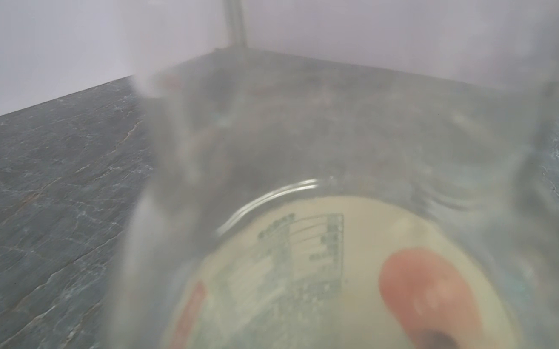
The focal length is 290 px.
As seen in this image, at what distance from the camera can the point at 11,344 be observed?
0.600ft

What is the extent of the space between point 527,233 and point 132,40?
2.077 ft

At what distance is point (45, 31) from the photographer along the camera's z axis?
466 millimetres

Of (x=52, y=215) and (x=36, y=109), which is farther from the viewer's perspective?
(x=36, y=109)

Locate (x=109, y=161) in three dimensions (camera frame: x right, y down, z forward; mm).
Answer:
(-159, -13, 316)

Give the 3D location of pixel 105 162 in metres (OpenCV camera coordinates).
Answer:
(-0.164, -0.013, 0.317)

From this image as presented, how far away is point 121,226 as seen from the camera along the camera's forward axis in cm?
24.2

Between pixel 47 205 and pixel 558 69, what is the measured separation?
2.223ft

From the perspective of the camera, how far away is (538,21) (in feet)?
1.19

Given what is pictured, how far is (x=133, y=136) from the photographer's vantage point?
0.36 m

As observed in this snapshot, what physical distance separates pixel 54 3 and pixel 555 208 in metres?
0.65

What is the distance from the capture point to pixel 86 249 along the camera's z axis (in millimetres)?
228

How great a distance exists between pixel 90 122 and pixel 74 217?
0.571 ft

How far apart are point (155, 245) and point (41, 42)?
407 millimetres

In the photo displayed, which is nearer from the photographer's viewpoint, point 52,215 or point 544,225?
point 544,225

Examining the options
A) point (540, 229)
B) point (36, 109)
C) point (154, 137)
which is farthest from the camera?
point (36, 109)

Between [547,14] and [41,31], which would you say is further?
[41,31]

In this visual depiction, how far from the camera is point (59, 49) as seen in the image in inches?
19.03

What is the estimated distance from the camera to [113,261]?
8.54 inches

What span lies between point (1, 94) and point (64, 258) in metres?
0.35

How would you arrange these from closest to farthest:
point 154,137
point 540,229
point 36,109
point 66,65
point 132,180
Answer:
point 540,229
point 132,180
point 154,137
point 36,109
point 66,65

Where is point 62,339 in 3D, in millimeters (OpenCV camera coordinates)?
(-109, 79, 180)

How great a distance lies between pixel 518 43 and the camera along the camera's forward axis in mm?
375
